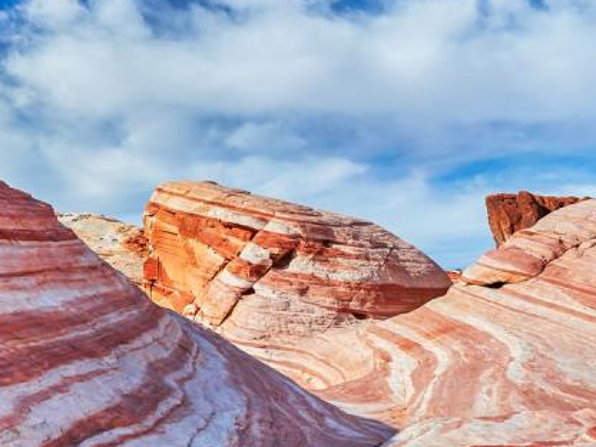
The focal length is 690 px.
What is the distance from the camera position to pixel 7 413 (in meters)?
6.25

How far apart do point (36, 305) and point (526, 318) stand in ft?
31.6

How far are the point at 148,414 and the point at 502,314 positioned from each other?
885cm

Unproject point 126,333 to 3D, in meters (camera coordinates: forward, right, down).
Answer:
(8.98, -2.16, 1.42)

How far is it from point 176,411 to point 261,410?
5.01 ft

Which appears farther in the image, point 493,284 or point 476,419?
point 493,284

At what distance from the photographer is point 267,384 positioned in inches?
412

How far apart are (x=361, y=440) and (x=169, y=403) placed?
2.95 meters

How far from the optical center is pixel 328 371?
15541 mm

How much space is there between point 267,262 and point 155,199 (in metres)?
6.94

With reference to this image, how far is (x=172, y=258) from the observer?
2684cm

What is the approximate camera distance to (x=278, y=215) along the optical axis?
24.2 meters

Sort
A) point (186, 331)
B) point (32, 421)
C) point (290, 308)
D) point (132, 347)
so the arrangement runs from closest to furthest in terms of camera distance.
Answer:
point (32, 421)
point (132, 347)
point (186, 331)
point (290, 308)

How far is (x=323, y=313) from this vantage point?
22.0 m

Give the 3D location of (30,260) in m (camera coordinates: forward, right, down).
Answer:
(8.50, -3.14, 0.46)

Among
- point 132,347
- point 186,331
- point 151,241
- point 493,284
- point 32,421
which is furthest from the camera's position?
point 151,241

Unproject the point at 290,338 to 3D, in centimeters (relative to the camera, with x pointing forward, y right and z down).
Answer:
(2061, -20, 349)

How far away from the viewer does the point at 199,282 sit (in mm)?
24813

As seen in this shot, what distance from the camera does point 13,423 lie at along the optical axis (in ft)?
20.4

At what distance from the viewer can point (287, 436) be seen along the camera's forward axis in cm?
902

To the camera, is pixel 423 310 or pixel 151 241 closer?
pixel 423 310

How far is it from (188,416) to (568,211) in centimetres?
1273

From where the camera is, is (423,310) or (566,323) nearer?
(566,323)
